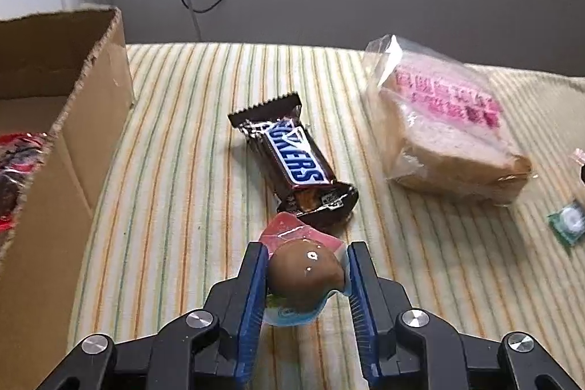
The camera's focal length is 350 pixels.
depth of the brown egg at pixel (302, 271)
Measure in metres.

0.106m.

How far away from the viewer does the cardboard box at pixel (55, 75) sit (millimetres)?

189mm.

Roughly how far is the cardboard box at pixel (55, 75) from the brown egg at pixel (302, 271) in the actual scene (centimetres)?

21.0cm.

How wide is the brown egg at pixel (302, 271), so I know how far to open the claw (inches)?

0.9in.

